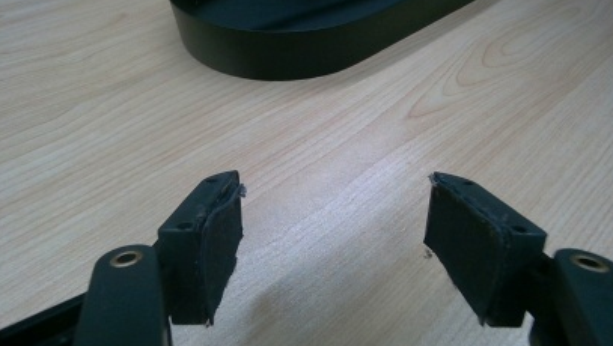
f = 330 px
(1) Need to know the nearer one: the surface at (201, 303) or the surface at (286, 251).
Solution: The surface at (201, 303)
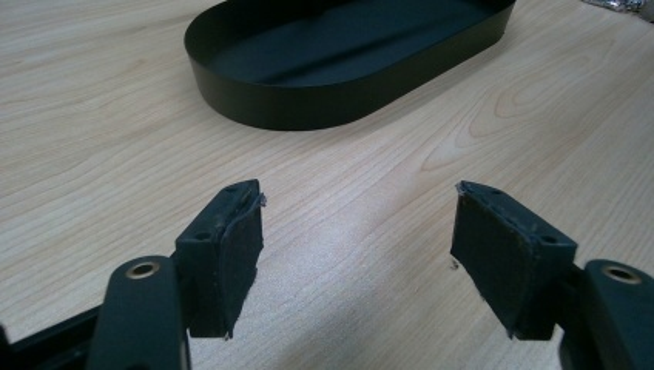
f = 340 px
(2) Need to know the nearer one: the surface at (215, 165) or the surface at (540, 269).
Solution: The surface at (540, 269)
